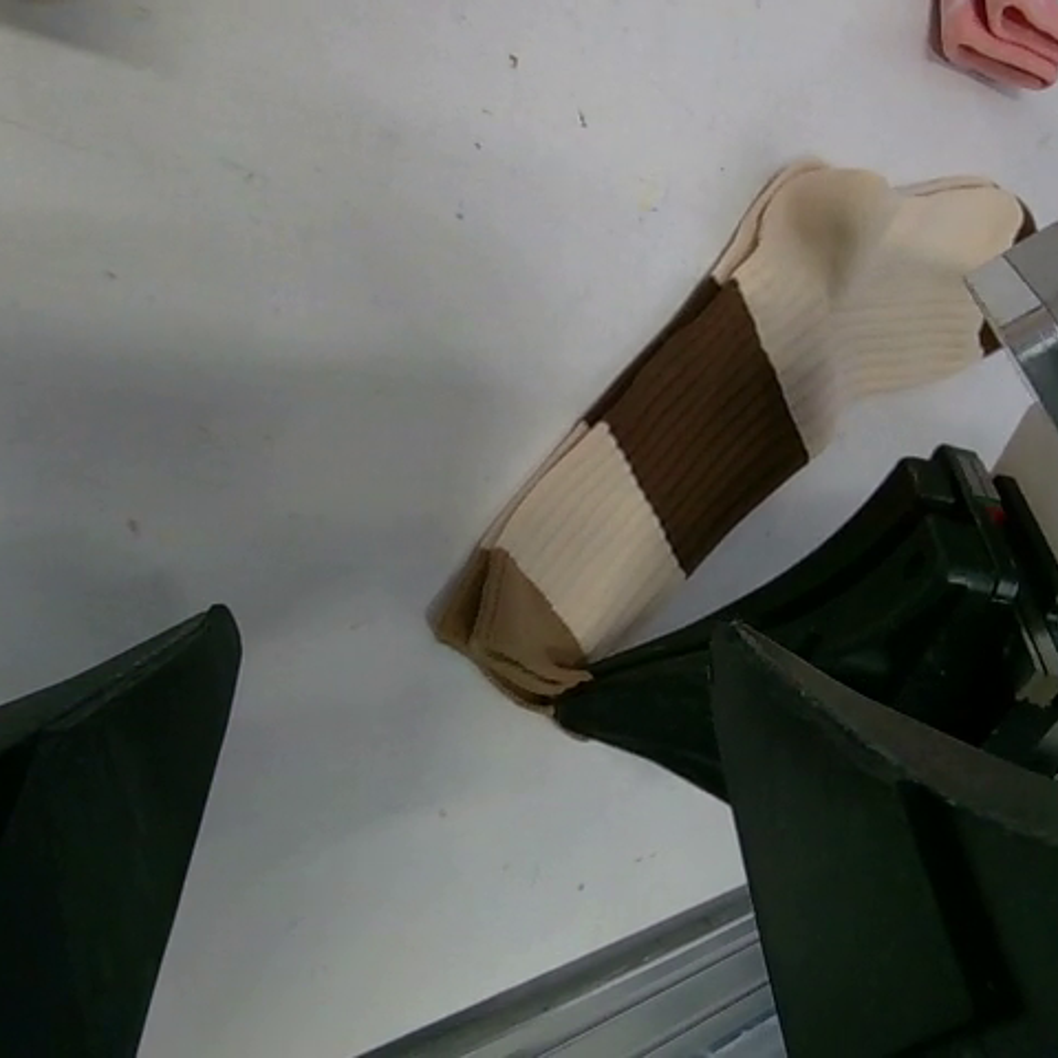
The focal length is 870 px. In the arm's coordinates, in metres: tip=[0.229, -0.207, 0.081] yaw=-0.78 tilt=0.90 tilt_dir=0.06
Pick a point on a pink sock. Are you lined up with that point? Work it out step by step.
Pink sock: pixel (973, 49)
Where the gripper would land if it went straight down: (284, 549)
Offset right in the image ≈ 0.263 m
Offset up in the image ≈ 0.148 m
Image right, in the arm's axes = (cos(yaw), sin(yaw)) = (cos(-0.78), sin(-0.78)) = (0.711, -0.703)
Image up, in the arm's axes = (-sin(yaw), cos(yaw)) = (0.703, 0.711)
Move = offset right × image right + offset up × image up = 0.263 × (0.711, -0.703) + 0.148 × (0.703, 0.711) = (0.291, -0.080) m
Target = tip + move = (0.229, -0.207) + (0.291, -0.080) = (0.520, -0.287) m
Distance to move = √(0.291² + (-0.080)²) = 0.302 m
Lined up (within 0.02 m)? 0.302 ≥ 0.02, so no
